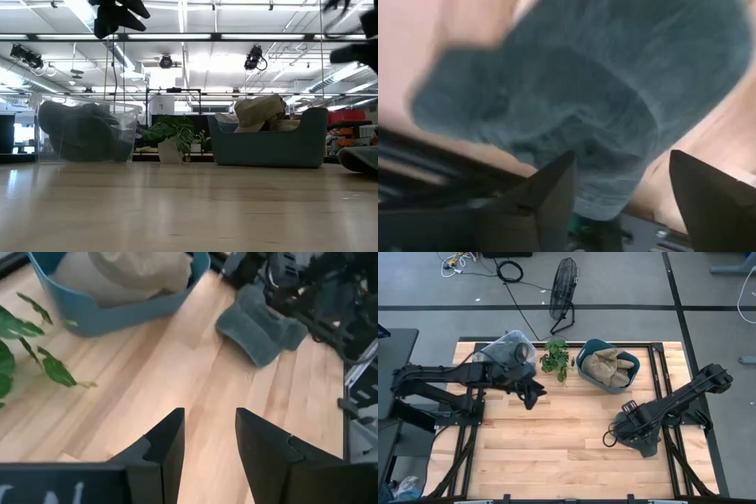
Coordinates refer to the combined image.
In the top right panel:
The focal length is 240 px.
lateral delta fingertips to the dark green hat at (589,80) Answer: About 1.9 centimeters to the left.
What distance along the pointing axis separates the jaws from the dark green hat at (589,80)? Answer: I'd say 5.1 centimeters.
